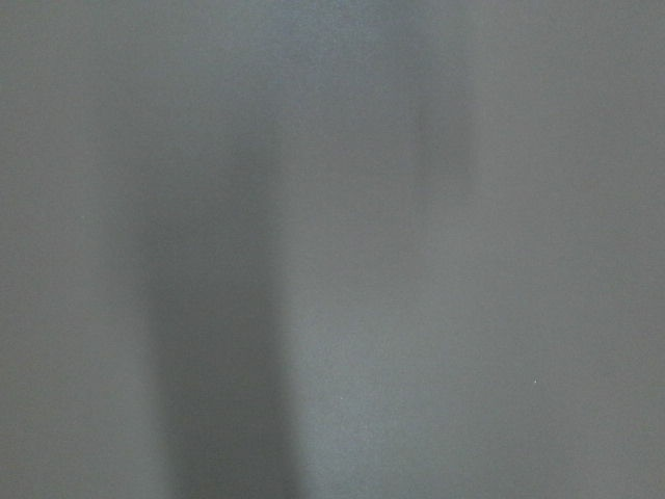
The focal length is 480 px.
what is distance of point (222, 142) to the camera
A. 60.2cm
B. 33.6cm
B
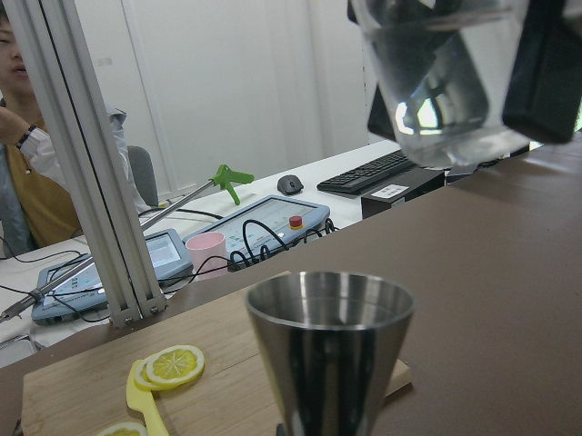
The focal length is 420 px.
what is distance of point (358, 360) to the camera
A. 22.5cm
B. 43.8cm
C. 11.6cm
C
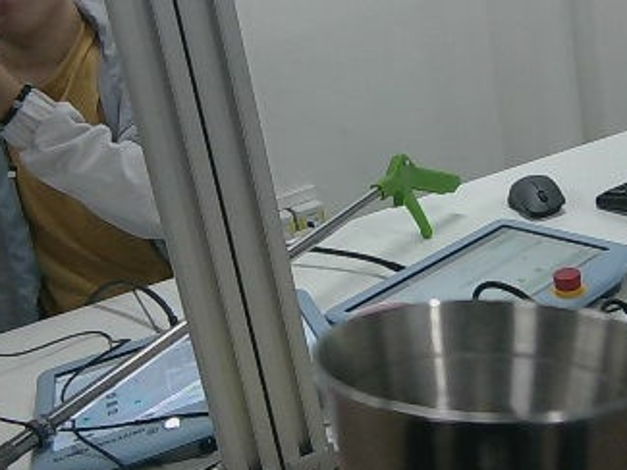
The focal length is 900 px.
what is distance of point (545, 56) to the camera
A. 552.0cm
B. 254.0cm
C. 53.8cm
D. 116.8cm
B
